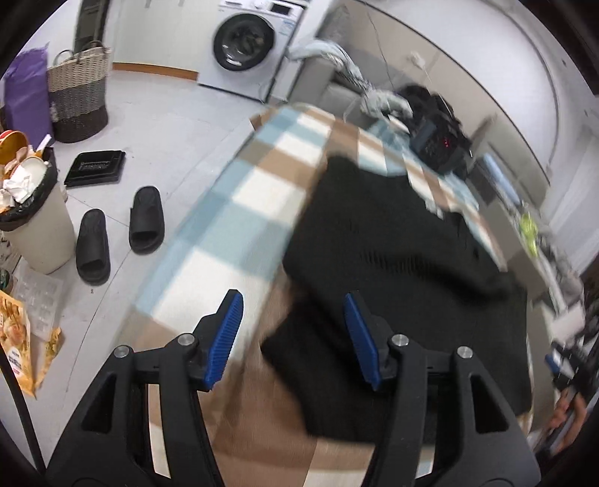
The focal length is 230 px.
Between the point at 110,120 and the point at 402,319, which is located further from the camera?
the point at 110,120

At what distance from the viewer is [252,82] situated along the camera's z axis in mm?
1615

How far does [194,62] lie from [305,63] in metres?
1.17

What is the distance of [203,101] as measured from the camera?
1.49 m

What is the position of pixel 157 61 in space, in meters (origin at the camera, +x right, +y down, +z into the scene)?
(-1.414, -1.814, 1.553)

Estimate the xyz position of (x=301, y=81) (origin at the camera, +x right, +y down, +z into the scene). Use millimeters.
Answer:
(58, -1074, 1339)

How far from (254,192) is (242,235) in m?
0.06

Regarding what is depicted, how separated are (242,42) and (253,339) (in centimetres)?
209.4

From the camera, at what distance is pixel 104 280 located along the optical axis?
1.762ft

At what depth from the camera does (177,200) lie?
0.85 meters

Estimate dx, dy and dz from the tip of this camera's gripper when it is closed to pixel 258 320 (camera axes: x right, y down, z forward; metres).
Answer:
(-0.027, 0.029, 0.037)

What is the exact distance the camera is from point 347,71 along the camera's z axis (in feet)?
4.47

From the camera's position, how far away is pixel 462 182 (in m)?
1.18

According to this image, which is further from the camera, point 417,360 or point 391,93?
point 391,93

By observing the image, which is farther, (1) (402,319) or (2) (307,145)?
(2) (307,145)

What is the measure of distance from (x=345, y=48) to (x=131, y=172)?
217.5cm

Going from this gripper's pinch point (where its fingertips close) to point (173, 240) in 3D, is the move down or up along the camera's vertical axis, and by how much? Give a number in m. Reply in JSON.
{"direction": "up", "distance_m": 0.032}

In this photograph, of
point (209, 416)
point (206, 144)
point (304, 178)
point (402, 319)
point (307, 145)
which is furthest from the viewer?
point (206, 144)

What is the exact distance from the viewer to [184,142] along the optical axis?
1.09 meters

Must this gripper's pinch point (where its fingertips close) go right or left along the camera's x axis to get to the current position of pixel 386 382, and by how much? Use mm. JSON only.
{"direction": "right", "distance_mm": 30}

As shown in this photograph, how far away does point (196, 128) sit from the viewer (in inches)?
48.11

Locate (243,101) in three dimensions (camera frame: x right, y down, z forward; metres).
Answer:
(-0.427, -1.150, 1.689)

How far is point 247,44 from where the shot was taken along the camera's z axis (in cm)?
136.5

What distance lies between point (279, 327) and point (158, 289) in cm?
9.4

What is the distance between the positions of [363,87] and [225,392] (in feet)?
6.11

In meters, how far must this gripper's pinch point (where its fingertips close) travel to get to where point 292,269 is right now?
0.04

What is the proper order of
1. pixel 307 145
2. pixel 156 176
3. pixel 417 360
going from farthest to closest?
pixel 156 176 > pixel 307 145 > pixel 417 360
